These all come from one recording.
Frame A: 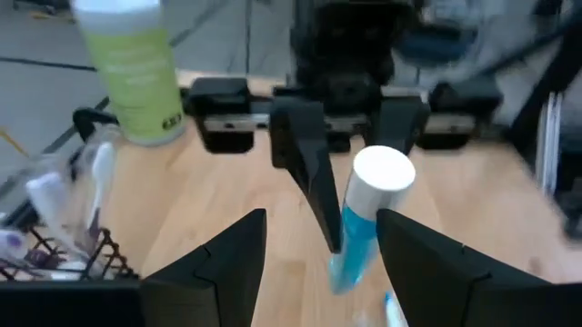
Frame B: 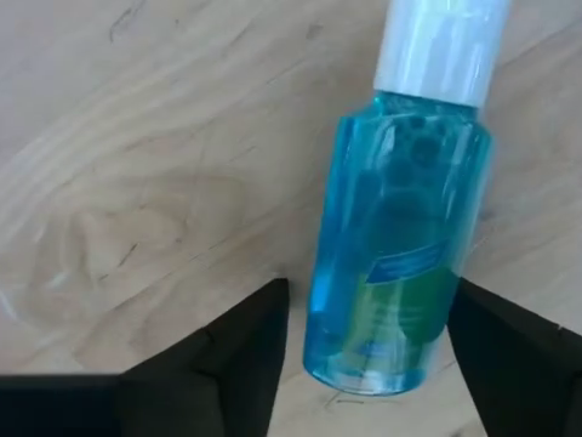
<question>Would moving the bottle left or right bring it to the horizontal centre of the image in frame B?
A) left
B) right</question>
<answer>A</answer>
